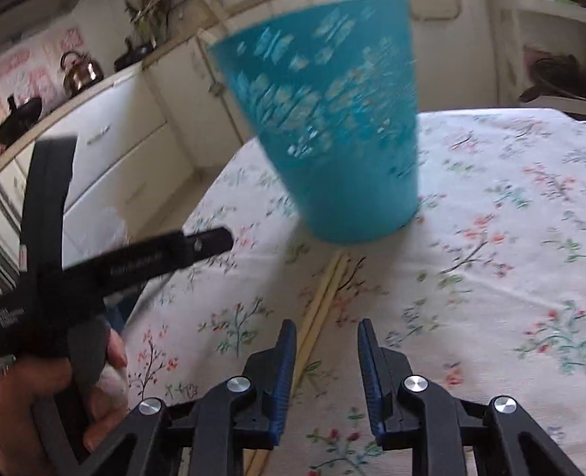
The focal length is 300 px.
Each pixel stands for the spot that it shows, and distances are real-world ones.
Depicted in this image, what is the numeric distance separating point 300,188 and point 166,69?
1.370 meters

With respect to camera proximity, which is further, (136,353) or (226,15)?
(226,15)

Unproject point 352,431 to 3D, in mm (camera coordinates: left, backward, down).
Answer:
(-25, -113, 90)

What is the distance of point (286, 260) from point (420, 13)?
2.777ft

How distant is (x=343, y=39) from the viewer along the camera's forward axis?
115 mm

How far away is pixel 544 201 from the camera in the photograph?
16.6 cm

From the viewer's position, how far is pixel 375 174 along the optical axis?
0.558 feet

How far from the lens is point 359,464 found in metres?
0.099

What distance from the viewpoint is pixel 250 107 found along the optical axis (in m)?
0.157

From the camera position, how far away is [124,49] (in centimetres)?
144.2

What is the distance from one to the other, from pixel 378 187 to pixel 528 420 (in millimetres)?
153

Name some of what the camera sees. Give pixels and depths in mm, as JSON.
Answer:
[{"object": "flowered worktop", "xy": [543, 271], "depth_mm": 129}, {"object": "teal basket", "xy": [342, 127], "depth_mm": 147}]

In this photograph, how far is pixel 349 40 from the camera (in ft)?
0.378

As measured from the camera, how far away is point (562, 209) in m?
0.153

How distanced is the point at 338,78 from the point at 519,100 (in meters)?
0.667

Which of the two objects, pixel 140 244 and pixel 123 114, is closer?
pixel 140 244

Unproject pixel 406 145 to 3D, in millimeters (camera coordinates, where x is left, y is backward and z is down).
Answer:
(-70, -168, -59)

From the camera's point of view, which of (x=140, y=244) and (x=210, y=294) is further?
(x=210, y=294)
